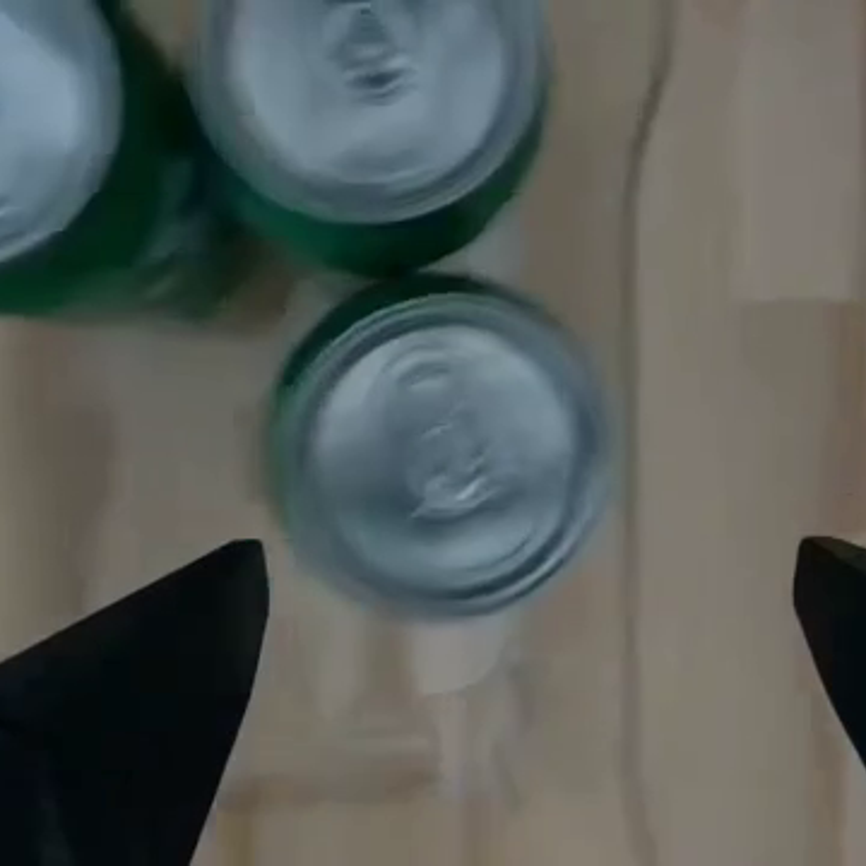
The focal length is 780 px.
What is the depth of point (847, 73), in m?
0.25
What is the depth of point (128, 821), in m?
0.07
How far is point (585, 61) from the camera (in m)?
0.25
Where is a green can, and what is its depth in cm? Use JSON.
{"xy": [369, 97], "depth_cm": 12.1}
